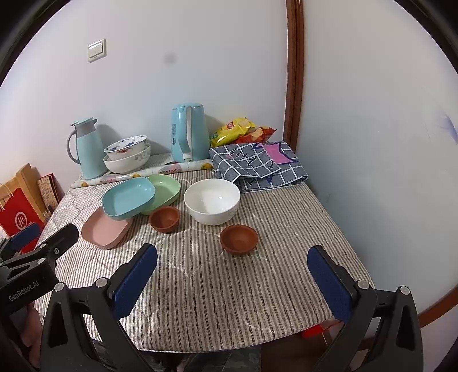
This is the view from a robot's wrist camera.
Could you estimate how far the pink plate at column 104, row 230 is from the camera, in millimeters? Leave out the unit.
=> 352
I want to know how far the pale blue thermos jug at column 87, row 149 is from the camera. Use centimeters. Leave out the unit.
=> 48.6
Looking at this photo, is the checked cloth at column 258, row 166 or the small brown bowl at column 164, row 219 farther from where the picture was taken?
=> checked cloth
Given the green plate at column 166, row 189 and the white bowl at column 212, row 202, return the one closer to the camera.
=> white bowl
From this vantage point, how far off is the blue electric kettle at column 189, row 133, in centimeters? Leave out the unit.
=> 52.4
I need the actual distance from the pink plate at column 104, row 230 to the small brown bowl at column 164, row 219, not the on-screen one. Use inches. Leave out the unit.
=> 6.6
